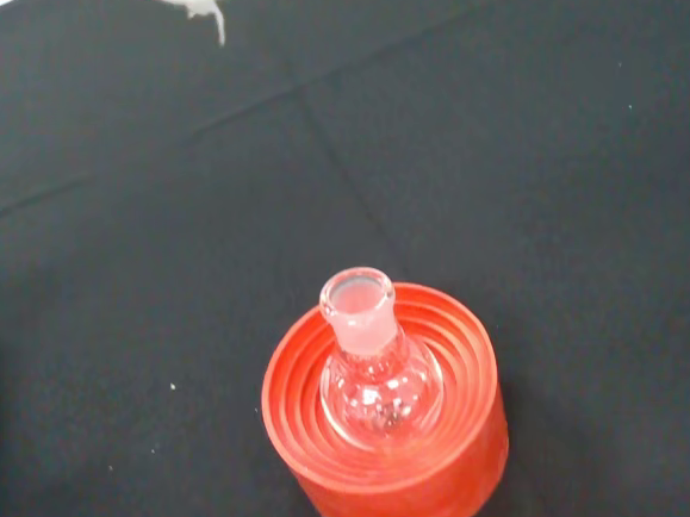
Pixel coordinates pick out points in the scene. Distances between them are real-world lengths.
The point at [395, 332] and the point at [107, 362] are 195 millimeters apart.
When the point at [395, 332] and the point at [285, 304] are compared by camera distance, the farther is the point at [285, 304].
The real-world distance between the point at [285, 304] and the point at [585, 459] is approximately 170 millimeters.
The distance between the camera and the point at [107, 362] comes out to 393 millimeters.
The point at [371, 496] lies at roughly 257 millimeters from the camera.
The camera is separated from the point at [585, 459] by 298 millimeters.
